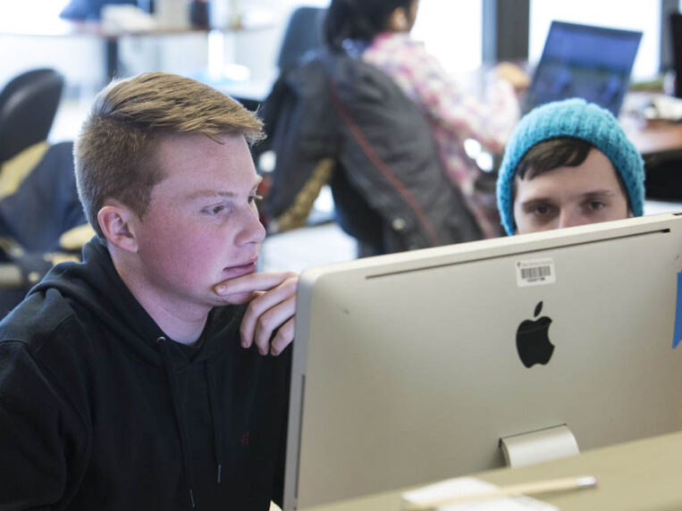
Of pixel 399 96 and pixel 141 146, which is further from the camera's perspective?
pixel 399 96

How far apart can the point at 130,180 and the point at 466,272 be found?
518 mm

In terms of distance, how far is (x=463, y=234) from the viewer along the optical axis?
309cm

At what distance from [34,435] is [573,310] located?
56cm

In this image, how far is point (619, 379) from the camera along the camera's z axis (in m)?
1.02

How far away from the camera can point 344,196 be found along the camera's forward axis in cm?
314

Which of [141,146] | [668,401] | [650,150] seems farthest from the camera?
[650,150]

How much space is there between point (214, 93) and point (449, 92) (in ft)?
6.19

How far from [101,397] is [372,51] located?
206cm

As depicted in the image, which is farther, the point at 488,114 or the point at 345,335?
the point at 488,114

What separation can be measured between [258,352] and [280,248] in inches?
147

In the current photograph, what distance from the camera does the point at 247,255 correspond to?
1.27 m

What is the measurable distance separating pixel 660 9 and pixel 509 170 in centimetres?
411

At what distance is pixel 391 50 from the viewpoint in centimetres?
310

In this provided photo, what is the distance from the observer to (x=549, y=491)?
77 centimetres

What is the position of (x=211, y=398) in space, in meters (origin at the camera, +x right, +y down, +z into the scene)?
(-0.15, 0.17, 1.28)

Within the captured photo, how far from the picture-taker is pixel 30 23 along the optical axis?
4675 millimetres

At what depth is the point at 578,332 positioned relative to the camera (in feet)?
3.18

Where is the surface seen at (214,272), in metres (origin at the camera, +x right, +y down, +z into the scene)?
(-0.14, 0.02, 1.26)

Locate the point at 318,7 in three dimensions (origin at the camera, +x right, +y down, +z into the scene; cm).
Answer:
(-9, -100, 451)

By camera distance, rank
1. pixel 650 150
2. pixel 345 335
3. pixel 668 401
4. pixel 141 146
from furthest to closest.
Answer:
pixel 650 150, pixel 141 146, pixel 668 401, pixel 345 335

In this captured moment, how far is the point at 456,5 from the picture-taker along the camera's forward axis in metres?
4.85

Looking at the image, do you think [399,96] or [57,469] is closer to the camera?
[57,469]
